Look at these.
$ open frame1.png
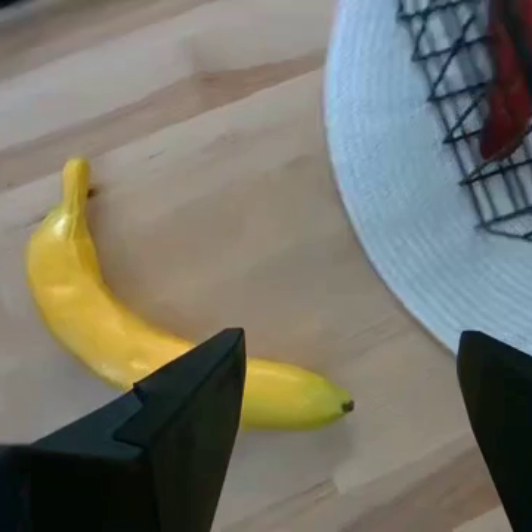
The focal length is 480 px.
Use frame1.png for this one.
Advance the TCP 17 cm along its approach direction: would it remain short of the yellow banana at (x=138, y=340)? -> no
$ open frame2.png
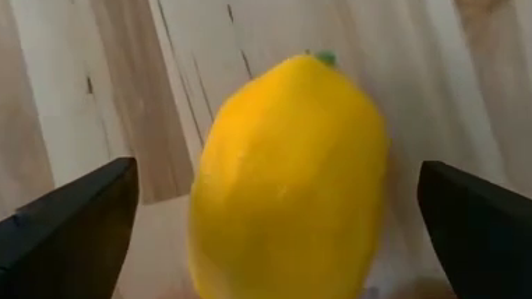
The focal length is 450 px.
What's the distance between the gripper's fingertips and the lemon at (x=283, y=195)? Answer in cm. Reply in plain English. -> About 1.8 cm.
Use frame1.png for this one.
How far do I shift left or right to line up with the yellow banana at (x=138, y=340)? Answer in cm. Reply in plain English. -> 9.6 cm to the left, more or less.
